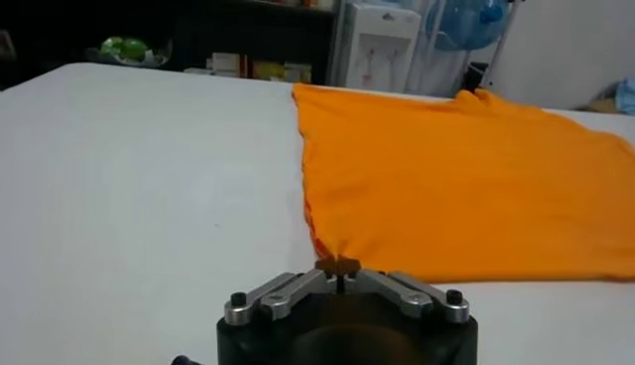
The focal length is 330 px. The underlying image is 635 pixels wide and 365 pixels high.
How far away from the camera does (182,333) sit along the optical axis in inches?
7.59

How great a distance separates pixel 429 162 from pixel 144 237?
0.319m

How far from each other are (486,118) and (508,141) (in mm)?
88

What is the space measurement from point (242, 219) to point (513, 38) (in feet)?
6.935

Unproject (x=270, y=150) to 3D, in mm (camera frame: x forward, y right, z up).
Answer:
(390, -56, 45)

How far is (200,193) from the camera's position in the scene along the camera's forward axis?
30.5 cm

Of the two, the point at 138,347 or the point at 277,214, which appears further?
the point at 277,214

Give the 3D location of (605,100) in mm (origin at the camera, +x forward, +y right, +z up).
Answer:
(1986, 1762, 533)

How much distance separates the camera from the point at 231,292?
221mm

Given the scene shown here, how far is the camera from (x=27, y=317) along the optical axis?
0.190 m

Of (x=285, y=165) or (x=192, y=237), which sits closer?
(x=192, y=237)

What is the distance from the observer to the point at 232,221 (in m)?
0.279

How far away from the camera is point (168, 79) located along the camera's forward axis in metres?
0.553

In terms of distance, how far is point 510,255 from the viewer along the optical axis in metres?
0.273

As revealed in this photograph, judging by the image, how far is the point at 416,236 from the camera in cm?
28.0

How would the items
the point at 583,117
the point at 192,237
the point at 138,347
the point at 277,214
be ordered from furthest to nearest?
the point at 583,117 → the point at 277,214 → the point at 192,237 → the point at 138,347

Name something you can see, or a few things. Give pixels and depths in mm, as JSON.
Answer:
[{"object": "tabletop", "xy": [139, 188], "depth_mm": 302}, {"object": "shirt", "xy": [467, 188], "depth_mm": 359}]

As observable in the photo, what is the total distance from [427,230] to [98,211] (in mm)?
280
